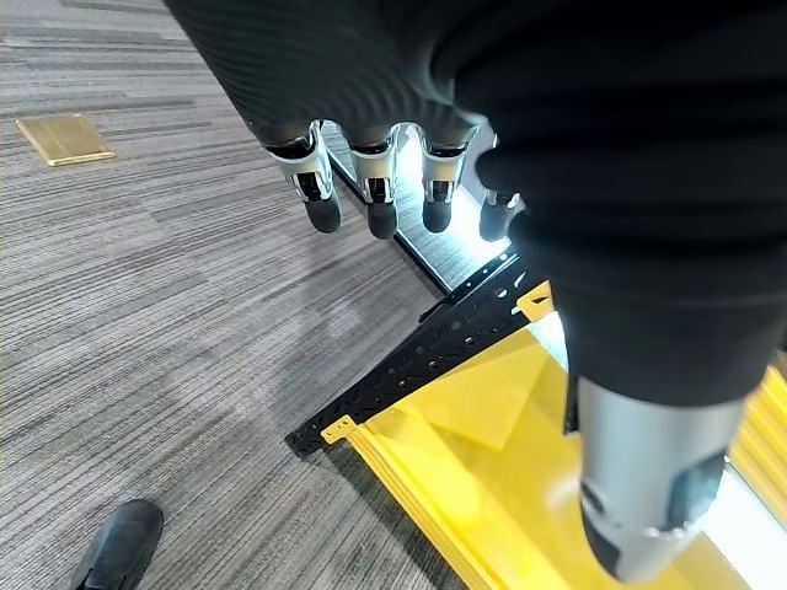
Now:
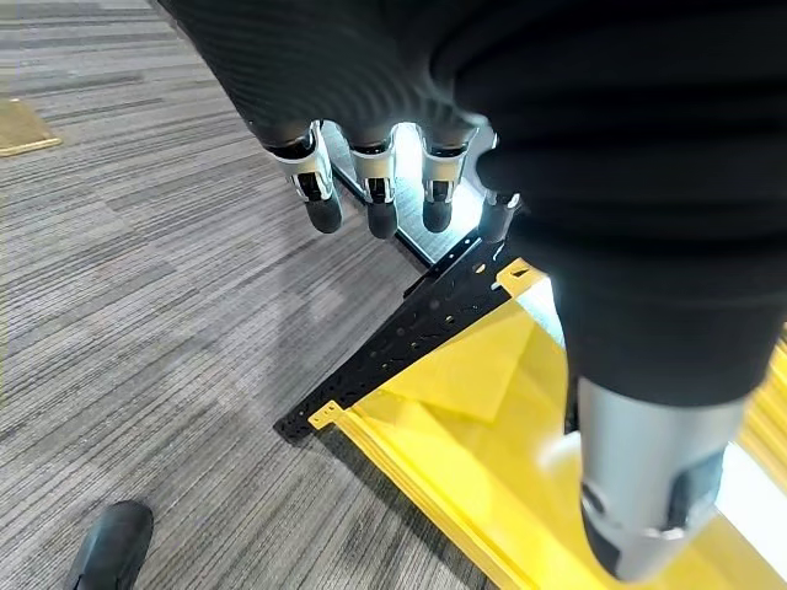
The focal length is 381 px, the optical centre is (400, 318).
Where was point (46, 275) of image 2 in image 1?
[88, 277]
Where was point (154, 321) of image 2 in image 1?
[183, 327]
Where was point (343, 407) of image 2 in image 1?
[357, 422]
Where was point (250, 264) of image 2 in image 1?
[276, 280]
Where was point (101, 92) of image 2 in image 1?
[155, 114]
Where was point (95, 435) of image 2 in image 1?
[117, 432]
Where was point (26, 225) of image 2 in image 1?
[76, 229]
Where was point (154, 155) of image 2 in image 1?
[197, 173]
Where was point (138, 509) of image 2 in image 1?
[150, 509]
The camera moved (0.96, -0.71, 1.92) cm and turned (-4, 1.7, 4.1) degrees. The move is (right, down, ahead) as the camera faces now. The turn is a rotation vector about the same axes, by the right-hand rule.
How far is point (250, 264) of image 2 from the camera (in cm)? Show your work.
Match in image 1: (276, 280)
Lens distortion: small
Without the rotation = (276, 280) rotated by (4, -1.7, -4.1) degrees = (259, 262)
Disparity in x = 259 - 250 = 9 px, too small to triangulate
Estimated depth ≈ 75.1 cm
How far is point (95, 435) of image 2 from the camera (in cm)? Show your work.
Match in image 1: (117, 432)
Lens distortion: small
Without the rotation = (117, 432) rotated by (4, -1.7, -4.1) degrees = (113, 426)
Disparity in x = 113 - 95 = 18 px
Pixels from centre = 113 - 400 = -287 px
Depth = (focal length × move right - pixels from centre × move ahead) / disparity = (381 × 0.96 - (-287) × 1.92) / 18 = (365.76 - (-551.04)) / 18 = 916.8 / 18 = 50.9 cm
